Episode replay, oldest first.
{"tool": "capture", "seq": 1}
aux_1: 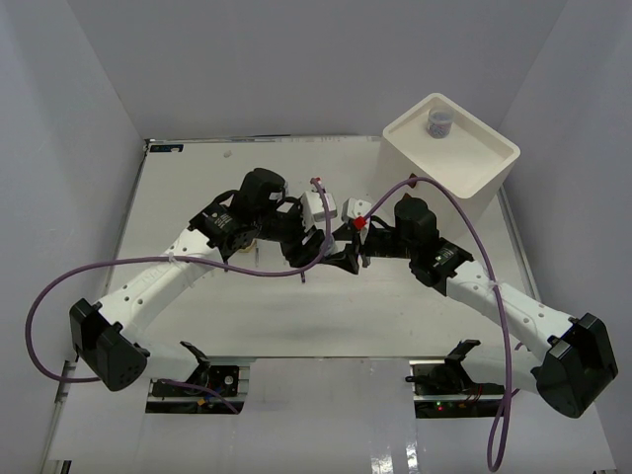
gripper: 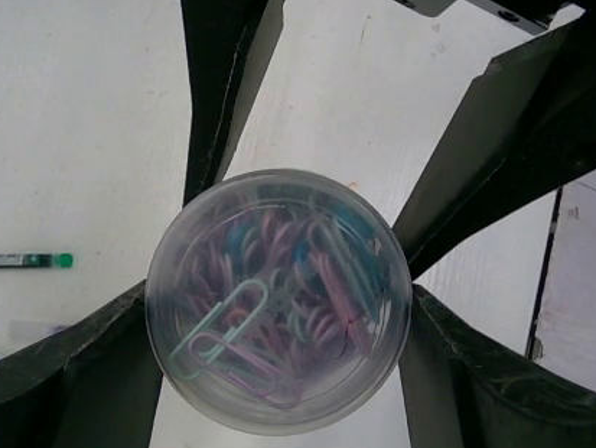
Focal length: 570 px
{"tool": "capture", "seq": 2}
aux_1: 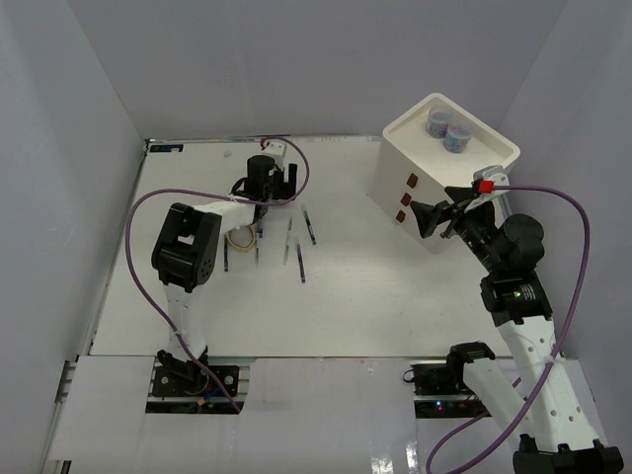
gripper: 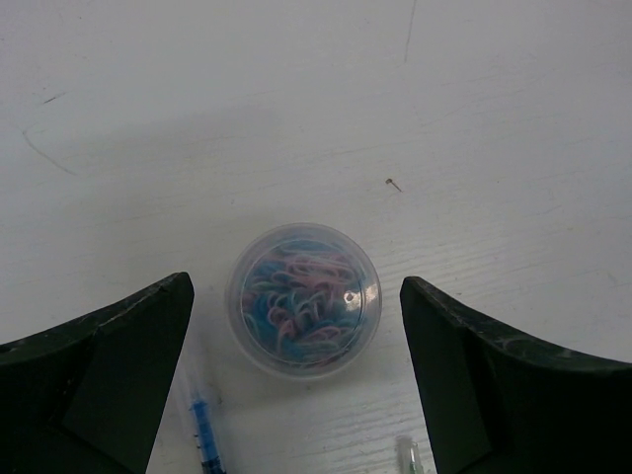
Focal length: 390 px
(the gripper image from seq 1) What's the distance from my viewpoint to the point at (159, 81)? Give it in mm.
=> 390
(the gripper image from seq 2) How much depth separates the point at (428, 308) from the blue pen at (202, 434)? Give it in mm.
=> 64
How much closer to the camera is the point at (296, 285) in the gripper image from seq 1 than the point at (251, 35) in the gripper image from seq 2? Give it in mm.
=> 95
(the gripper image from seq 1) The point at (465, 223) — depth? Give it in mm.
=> 129
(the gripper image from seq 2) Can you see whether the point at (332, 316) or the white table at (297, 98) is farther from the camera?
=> white table at (297, 98)
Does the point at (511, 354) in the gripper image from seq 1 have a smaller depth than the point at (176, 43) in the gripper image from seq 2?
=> Yes.
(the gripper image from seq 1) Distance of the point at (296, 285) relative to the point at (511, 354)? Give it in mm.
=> 50
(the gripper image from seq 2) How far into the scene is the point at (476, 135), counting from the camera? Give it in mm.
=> 213
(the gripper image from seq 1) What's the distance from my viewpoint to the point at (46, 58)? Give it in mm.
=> 389
